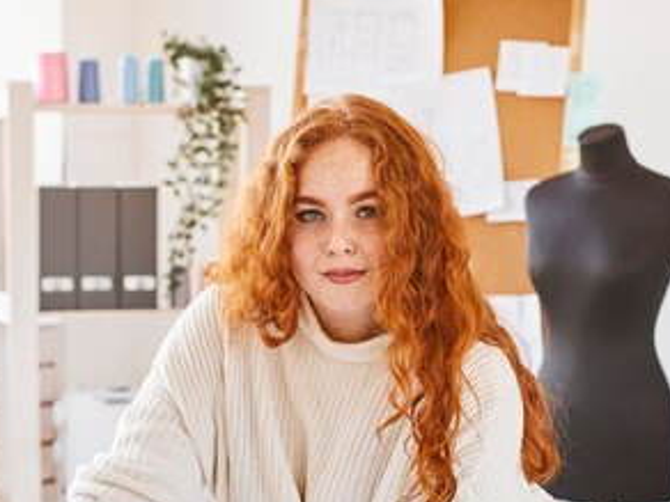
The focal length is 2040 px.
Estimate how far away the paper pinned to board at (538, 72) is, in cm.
430.1
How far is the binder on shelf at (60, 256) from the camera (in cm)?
454.3
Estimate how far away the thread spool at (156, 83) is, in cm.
459.4
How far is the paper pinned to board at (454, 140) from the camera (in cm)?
437.1
